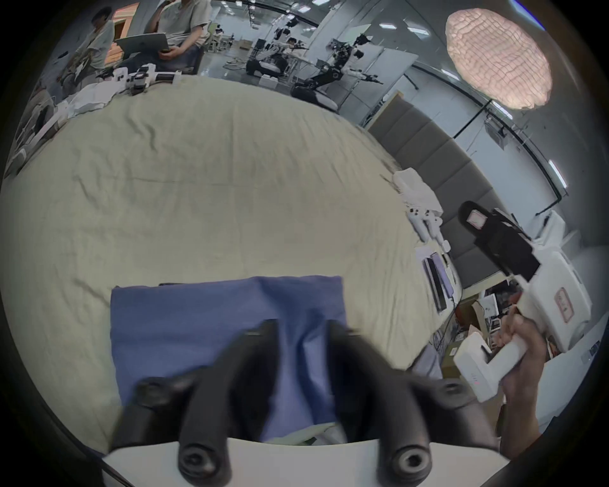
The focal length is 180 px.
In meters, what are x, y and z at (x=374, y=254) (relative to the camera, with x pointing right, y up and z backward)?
(0.143, -0.021, -0.354)

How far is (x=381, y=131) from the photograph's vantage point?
933 mm

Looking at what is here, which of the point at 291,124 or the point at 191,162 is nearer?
the point at 191,162

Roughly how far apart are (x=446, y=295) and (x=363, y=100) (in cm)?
309.6

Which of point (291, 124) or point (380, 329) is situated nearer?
point (380, 329)

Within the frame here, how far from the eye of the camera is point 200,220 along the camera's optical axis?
0.693ft

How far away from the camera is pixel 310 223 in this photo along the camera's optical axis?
0.31 meters

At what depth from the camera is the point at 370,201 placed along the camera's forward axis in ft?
1.52

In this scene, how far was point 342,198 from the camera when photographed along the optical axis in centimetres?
40.0

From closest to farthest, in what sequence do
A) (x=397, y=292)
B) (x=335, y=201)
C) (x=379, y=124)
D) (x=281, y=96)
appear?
(x=397, y=292) → (x=335, y=201) → (x=281, y=96) → (x=379, y=124)

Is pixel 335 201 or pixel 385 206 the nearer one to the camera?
pixel 335 201

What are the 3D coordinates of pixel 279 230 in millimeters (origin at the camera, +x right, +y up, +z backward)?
(-38, 20, -267)

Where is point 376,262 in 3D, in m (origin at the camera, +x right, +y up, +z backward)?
(0.144, -0.038, -0.342)

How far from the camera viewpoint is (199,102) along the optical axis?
35.6 cm

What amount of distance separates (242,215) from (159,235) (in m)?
0.12

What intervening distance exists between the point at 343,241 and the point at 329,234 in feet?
0.10

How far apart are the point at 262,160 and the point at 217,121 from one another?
0.18 metres

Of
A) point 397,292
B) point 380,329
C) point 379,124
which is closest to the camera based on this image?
point 380,329

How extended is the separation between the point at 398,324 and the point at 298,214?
0.28 meters

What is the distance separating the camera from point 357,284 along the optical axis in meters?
0.29

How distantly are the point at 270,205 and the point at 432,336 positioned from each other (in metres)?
0.48

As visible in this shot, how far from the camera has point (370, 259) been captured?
1.107 feet

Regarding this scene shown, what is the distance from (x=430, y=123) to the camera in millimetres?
655
